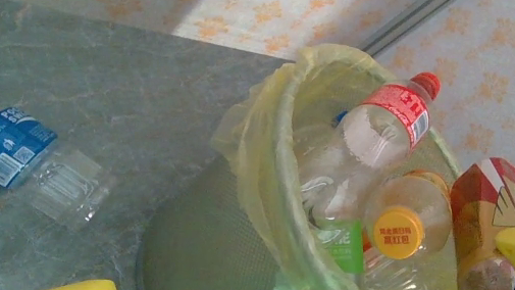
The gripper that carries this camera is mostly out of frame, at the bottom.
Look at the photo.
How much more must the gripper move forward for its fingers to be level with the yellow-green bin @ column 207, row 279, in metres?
about 0.18 m
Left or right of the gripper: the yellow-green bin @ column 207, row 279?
left
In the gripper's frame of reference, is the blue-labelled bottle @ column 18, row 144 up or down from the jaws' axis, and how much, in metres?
0.08 m down
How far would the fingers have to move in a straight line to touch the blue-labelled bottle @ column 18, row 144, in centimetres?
about 36 cm
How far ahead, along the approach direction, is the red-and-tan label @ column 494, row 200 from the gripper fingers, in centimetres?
about 19 cm
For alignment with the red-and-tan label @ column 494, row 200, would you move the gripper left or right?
right
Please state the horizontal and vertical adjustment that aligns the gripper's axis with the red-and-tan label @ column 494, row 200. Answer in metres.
0.14 m right and 0.10 m down
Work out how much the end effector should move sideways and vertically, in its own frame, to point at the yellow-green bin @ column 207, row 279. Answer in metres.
0.09 m left and 0.17 m down
